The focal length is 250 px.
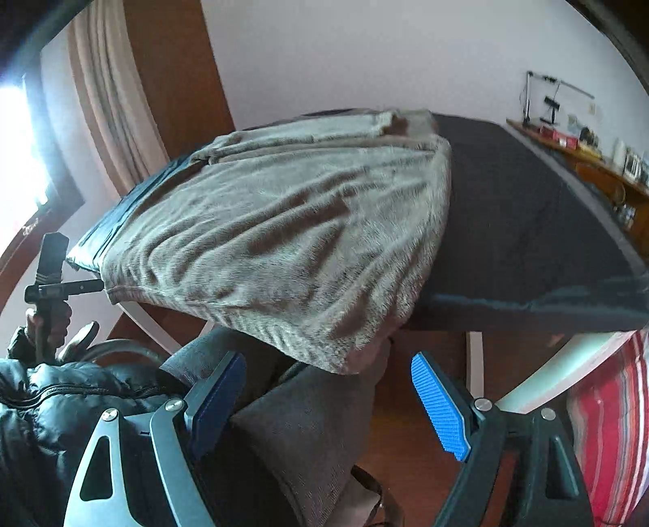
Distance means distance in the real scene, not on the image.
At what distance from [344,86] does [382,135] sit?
5.017ft

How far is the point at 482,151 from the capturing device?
1.074 feet

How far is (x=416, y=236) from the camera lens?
6.73 inches

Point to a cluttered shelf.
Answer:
[600,161]

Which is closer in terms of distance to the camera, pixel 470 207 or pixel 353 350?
pixel 353 350

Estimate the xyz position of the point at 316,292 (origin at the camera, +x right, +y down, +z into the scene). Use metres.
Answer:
(-0.009, 0.006, 0.155)

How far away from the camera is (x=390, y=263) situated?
0.159 metres

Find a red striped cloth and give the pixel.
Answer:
[612,425]

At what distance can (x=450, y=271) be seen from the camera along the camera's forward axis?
166mm

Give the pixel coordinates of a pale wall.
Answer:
(365, 56)

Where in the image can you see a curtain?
[101, 93]

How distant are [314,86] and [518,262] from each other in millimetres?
1859

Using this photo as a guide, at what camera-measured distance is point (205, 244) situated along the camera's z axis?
0.662ft

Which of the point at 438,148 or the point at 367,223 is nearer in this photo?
the point at 367,223

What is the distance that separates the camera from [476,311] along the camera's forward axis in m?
0.150

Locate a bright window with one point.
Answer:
[20,137]

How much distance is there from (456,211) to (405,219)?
69 millimetres

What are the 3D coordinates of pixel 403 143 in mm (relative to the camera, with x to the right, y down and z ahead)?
(106, -203, 310)

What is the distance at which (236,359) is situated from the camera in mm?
101

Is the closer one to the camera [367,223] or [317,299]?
[317,299]

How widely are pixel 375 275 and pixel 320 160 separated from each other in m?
0.231

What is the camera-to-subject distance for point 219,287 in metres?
0.170
